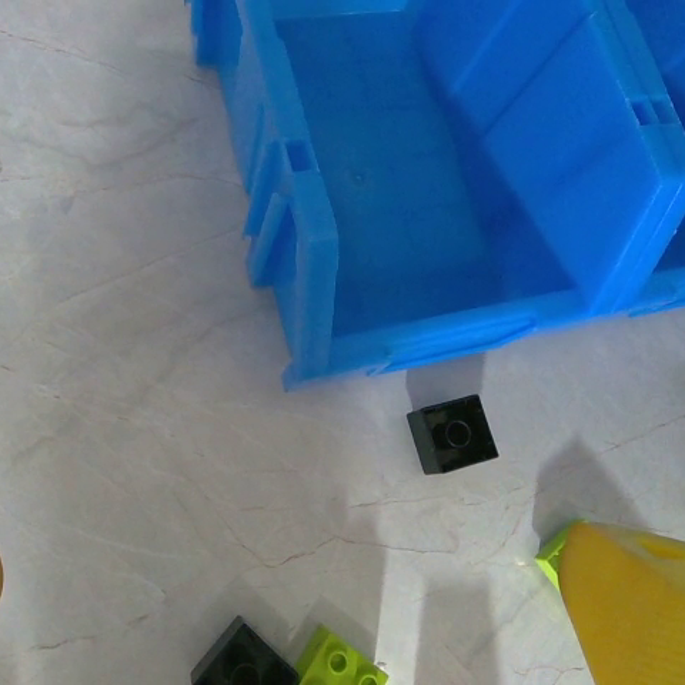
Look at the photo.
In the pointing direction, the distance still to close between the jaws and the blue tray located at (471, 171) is 260 millimeters.
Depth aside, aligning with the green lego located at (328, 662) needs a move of 22 millimeters right and 150 millimeters down.
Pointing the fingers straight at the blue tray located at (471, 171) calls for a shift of 112 millimeters right and 21 millimeters up.
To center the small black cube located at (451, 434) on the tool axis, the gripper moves 85 millimeters right and 85 millimeters down.
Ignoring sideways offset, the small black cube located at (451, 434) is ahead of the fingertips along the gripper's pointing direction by 156 millimeters.
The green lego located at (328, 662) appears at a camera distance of 233 millimeters.
